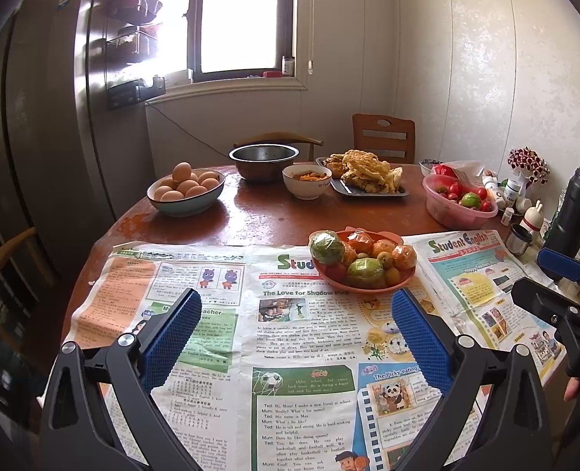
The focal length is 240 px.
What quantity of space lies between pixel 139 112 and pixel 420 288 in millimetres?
1311

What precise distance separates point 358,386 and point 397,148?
1.334 meters

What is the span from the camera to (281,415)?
176mm

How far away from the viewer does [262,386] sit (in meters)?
0.202

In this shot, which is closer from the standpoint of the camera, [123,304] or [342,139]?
[123,304]

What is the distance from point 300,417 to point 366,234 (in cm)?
28.3

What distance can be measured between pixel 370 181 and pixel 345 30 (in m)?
1.135

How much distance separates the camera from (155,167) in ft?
3.879

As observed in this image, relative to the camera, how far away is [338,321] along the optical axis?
0.271 metres

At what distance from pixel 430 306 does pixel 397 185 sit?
1.273ft

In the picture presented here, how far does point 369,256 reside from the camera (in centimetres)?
34.3

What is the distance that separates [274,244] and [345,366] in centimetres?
22.6

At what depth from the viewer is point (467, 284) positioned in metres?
0.308

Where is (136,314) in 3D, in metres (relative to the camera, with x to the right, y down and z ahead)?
(-0.209, 0.109, 0.260)

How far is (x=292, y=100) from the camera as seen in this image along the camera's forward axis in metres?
1.183

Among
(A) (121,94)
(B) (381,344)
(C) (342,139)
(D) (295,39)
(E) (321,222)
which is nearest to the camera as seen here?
(B) (381,344)

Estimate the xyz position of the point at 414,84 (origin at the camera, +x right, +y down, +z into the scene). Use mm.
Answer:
(740, -893, 1055)

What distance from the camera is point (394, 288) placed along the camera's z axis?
28.1 centimetres

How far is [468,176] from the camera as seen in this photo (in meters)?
0.500

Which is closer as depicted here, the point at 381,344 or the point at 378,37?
the point at 381,344

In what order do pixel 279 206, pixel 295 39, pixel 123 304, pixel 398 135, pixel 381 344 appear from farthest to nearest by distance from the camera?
pixel 398 135
pixel 295 39
pixel 279 206
pixel 123 304
pixel 381 344

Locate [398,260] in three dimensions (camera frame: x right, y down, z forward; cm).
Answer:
(15.2, 3.6, 30.8)
